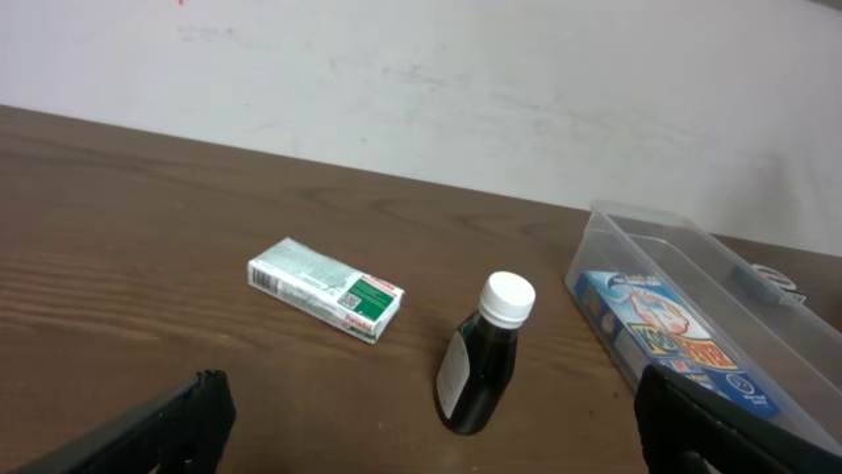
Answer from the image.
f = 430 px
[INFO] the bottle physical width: 4.2 cm.
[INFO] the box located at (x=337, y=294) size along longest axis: 12.1 cm.
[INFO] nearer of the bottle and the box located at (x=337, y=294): The bottle.
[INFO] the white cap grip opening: 2.9 cm.
